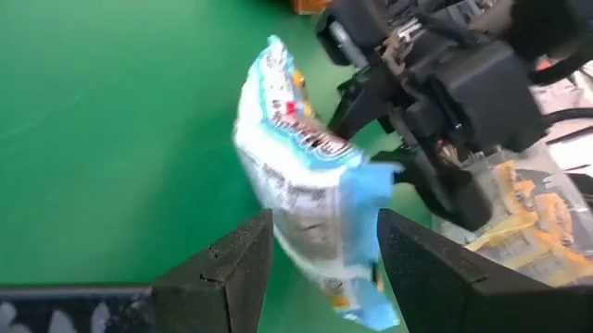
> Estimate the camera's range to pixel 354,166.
around 11.9 centimeters
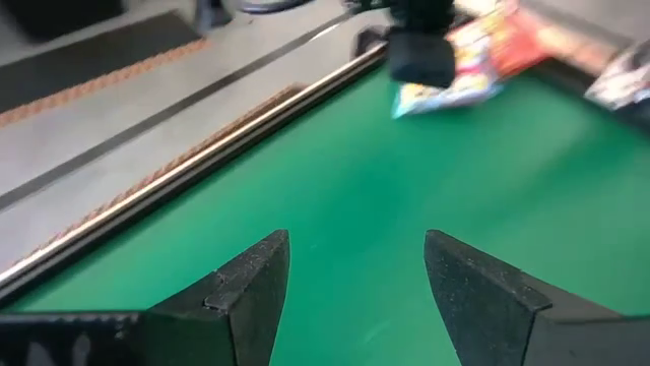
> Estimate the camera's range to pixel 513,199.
around 41.1 centimeters
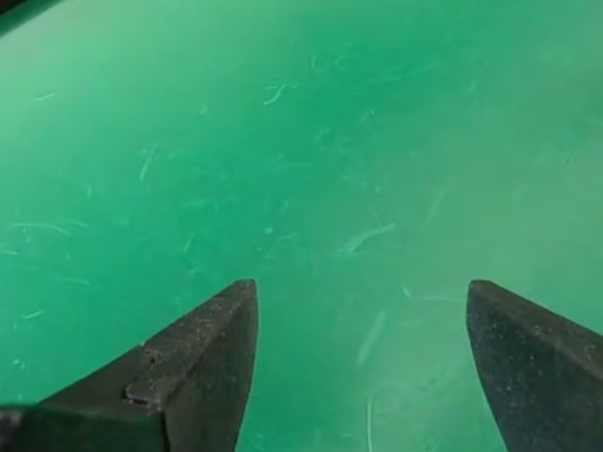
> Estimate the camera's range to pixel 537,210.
around 32.1 centimeters
